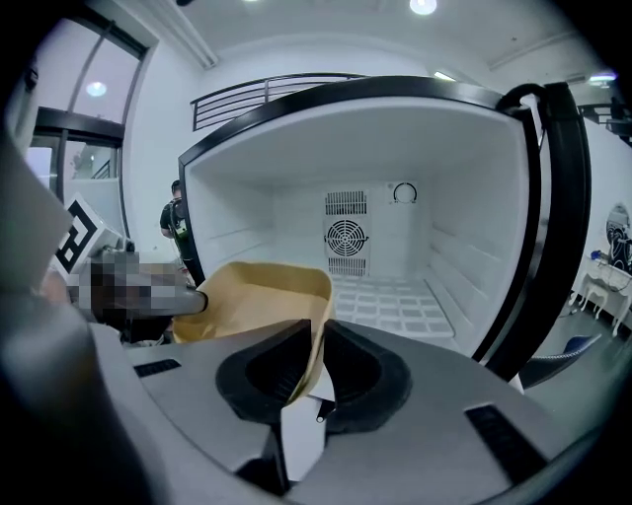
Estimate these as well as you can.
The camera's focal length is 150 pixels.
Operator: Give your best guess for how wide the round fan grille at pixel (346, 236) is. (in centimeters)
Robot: About 8.1 centimeters.
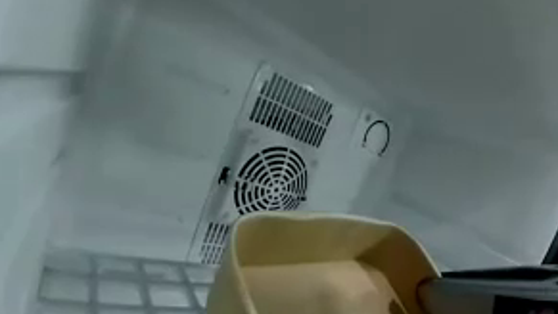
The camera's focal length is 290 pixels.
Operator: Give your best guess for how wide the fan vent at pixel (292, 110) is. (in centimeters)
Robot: About 4.8 centimeters.
